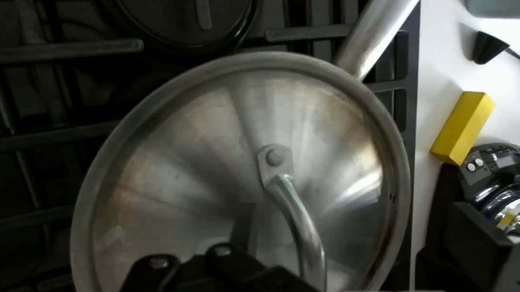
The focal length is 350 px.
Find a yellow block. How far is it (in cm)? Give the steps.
Position in the image: (461, 130)
Opposite edges: (443, 161), (482, 92)
Size in pixels = √((482 − 443)² + (161 − 92)²) = 79 px
Real size ≈ 8.5 cm
Distance = focal length × real size / size in pixels = 350 × 8.5 / 79 = 37.7 cm
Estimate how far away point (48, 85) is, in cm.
22.2
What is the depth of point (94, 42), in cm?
22.0
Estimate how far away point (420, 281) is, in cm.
47.1
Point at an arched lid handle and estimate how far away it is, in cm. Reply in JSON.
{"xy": [308, 236], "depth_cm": 15.9}
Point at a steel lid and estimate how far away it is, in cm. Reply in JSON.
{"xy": [182, 163], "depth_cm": 16.8}
